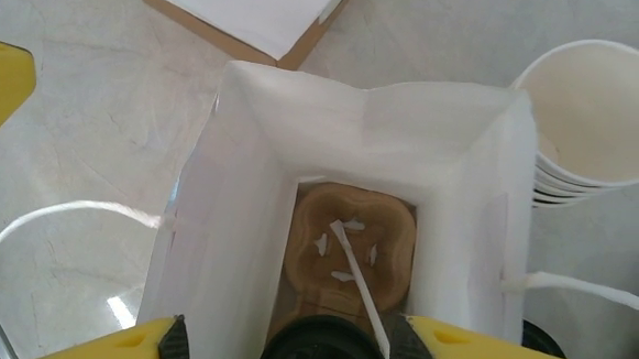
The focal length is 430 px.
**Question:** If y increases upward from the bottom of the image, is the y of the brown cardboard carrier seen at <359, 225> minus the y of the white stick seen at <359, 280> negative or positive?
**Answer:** positive

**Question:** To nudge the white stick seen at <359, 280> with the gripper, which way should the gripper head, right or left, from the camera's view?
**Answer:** right

